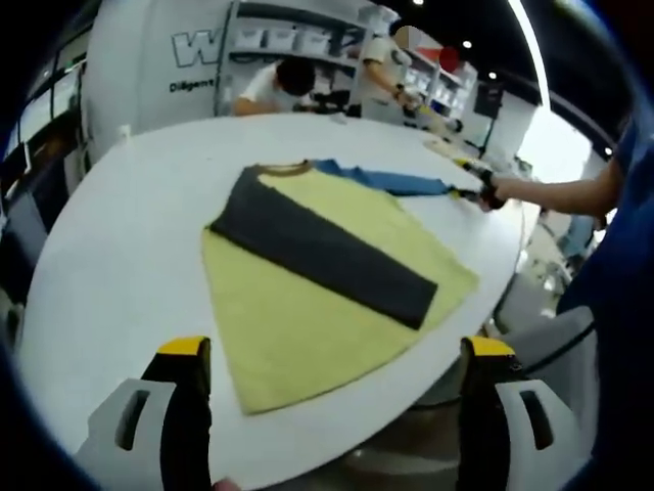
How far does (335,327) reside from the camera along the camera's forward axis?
0.22 meters

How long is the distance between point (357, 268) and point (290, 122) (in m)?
0.83

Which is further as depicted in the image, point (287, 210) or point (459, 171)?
point (459, 171)

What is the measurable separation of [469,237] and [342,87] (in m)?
2.97

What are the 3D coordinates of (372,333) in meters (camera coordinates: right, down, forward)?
(0.043, 0.094, 0.218)

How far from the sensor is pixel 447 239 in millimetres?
384

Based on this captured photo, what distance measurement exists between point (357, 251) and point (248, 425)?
253mm

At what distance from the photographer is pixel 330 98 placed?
86.21 inches

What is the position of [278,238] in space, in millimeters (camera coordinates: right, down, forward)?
(-74, -10, 293)

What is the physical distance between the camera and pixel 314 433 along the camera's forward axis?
0.13 meters

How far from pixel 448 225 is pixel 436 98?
12.773 feet

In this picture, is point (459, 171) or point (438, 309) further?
point (459, 171)

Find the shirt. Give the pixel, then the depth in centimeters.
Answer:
(327, 281), 25.7 centimeters

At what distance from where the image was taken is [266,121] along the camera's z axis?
803 millimetres

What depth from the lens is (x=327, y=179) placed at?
451mm

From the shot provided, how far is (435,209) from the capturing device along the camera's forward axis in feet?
1.54

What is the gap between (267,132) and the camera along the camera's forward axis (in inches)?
26.28

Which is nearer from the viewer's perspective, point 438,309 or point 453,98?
point 438,309
